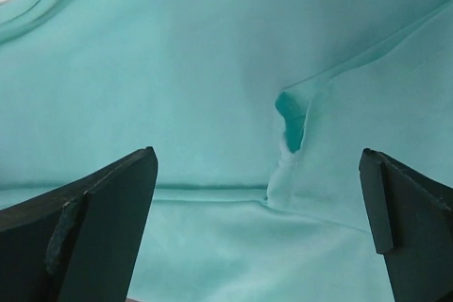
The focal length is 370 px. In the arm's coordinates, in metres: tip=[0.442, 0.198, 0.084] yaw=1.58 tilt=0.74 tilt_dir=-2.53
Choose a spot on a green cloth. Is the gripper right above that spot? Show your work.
Green cloth: at (198, 47)
Going straight down, the gripper lands at: (313, 117)
Offset right in the image ≈ -0.074 m
Offset up in the image ≈ 0.035 m
Image right, in the arm's axes = (cos(yaw), sin(yaw)) = (cos(1.58), sin(1.58)) = (-0.009, 1.000)
Image up, in the arm's axes = (-sin(yaw), cos(yaw)) = (-1.000, -0.009)
Move = offset right × image right + offset up × image up = -0.074 × (-0.009, 1.000) + 0.035 × (-1.000, -0.009) = (-0.034, -0.074) m
New position = tip + move = (0.442, 0.198) + (-0.034, -0.074) = (0.408, 0.124) m
Distance to move = √((-0.034)² + (-0.074)²) = 0.081 m
Lined up (within 0.02 m)? 0.081 ≥ 0.02, so no
